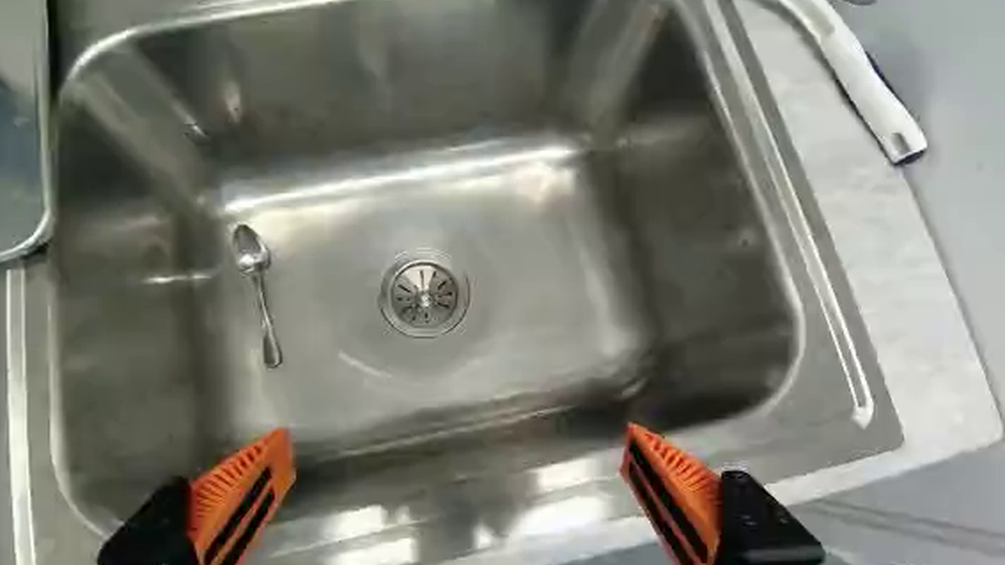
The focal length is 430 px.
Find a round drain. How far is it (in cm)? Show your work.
Pixel: (422, 294)
Opposite edges: (381, 298), (465, 298)
Size in pixels = 465 - 381 = 84 px
Real size: about 10.4 cm
Distance from the camera = focal length * real size / size in pixels = 430 * 10.4 / 84 = 53.2 cm
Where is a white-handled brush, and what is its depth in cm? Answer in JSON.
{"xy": [839, 55], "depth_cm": 34.9}
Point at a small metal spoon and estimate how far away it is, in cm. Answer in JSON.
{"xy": [259, 291], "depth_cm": 51.7}
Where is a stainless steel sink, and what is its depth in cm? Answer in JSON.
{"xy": [545, 270], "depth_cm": 54.0}
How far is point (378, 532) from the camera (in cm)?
27.9
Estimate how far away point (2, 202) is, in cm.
29.8
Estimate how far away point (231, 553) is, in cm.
13.6
